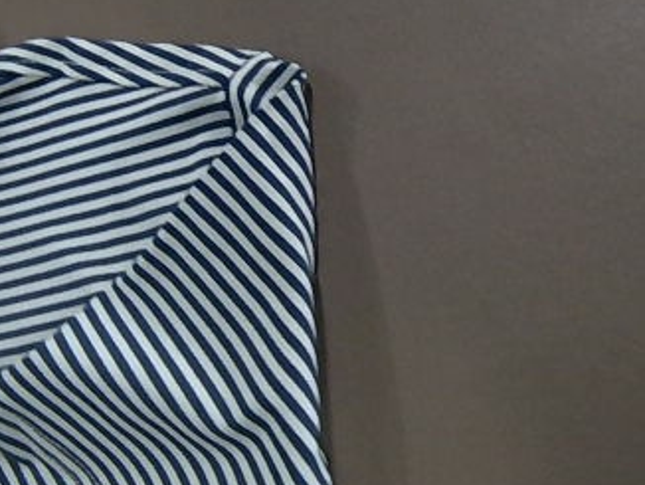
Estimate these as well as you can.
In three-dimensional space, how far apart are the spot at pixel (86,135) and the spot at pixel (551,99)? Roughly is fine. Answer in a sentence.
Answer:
Measured point to point, the spot at pixel (86,135) and the spot at pixel (551,99) are 17 centimeters apart.
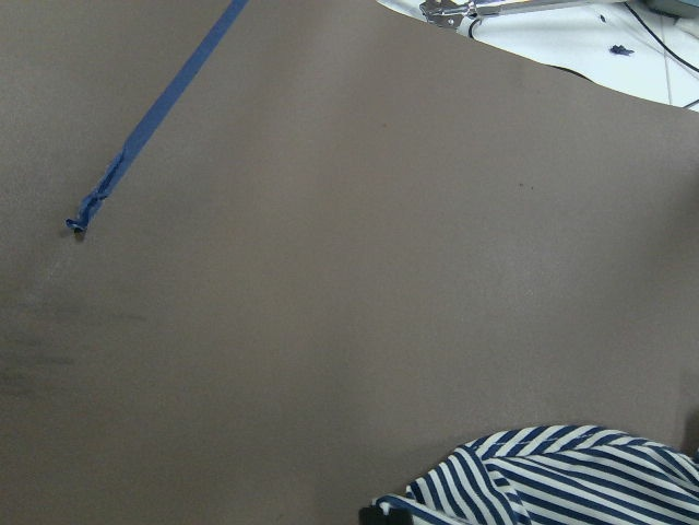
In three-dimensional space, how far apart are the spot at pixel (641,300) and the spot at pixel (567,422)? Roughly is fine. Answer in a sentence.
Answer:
Measured point to point, the spot at pixel (641,300) and the spot at pixel (567,422) are 9 centimeters apart.
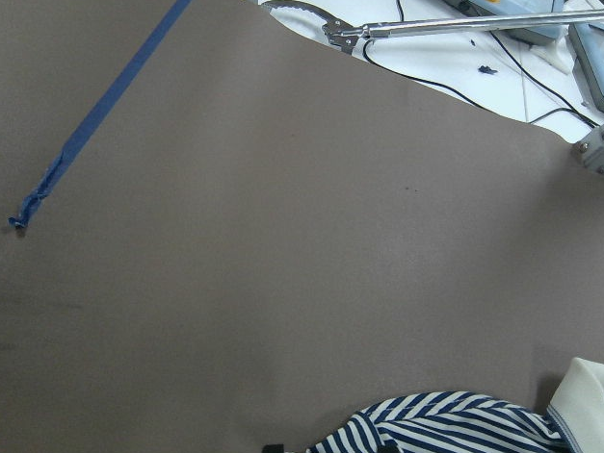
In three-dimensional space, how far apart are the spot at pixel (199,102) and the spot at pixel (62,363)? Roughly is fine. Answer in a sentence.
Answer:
Measured point to point, the spot at pixel (199,102) and the spot at pixel (62,363) are 19 centimeters apart.
